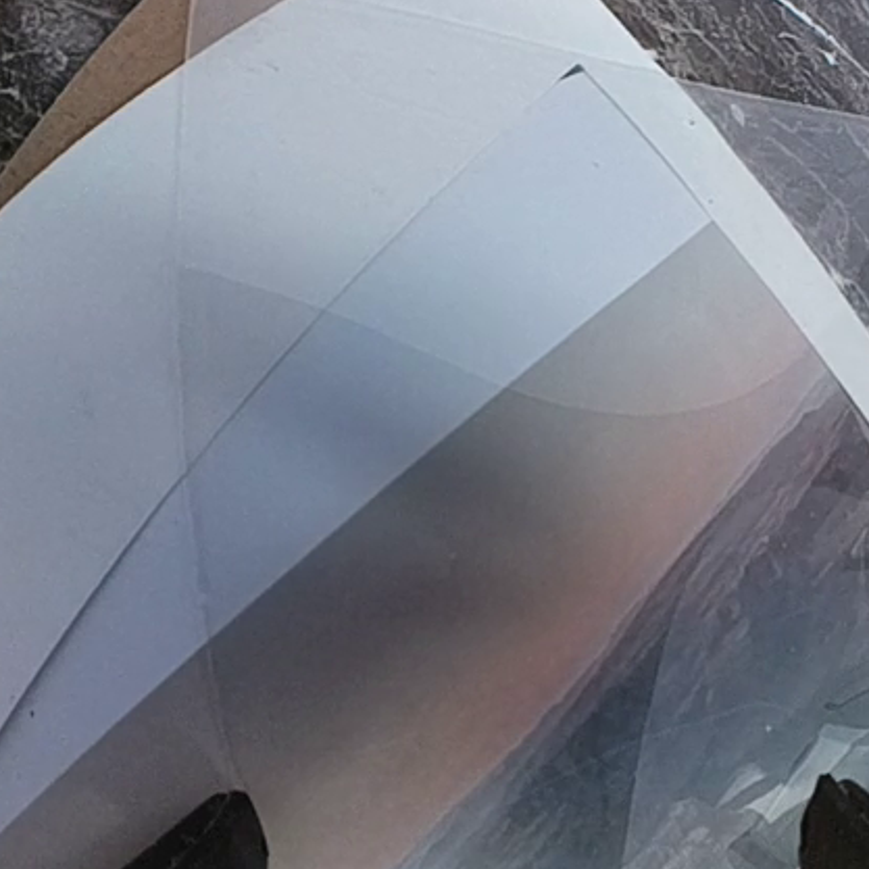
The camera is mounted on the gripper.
horizontal and vertical gripper correction for the brown cardboard board located at (144, 48) ... 6.9 cm left, 11.2 cm up
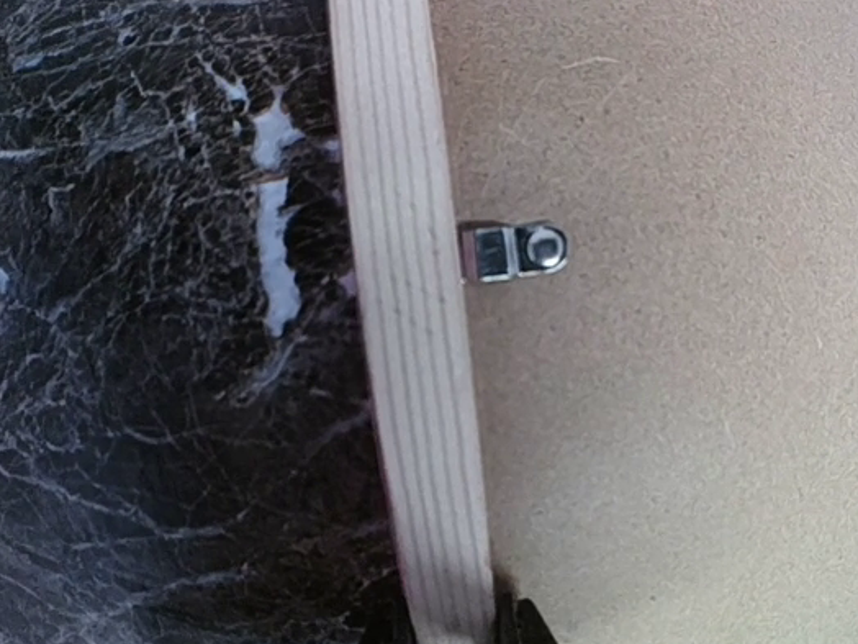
horizontal and vertical gripper correction for the small metal clip located at (500, 251) ... 0.6 cm right, 6.2 cm up
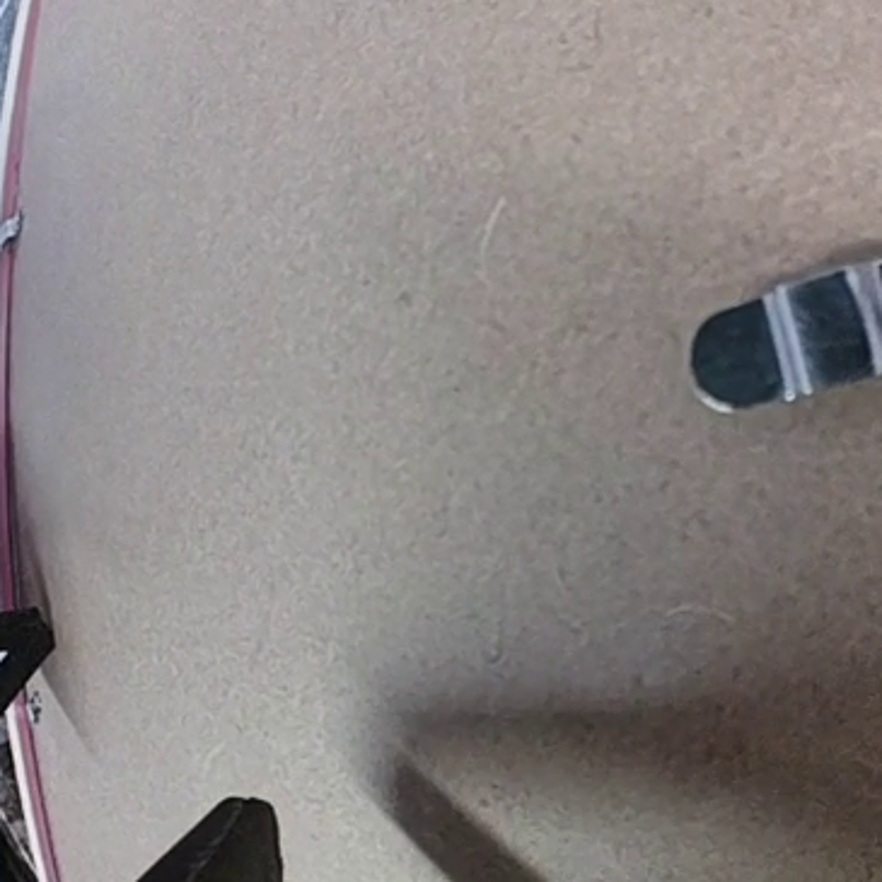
horizontal and vertical gripper correction for the small metal clip located at (868, 320) ... 3.3 cm right, 6.4 cm up
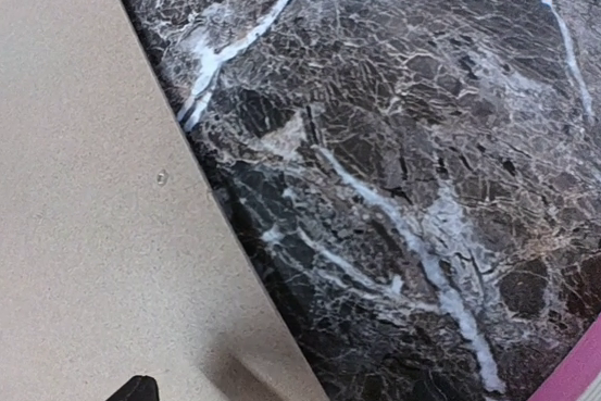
horizontal and vertical gripper correction for the cardboard located at (99, 271) ... 7.0 cm left, 1.1 cm up
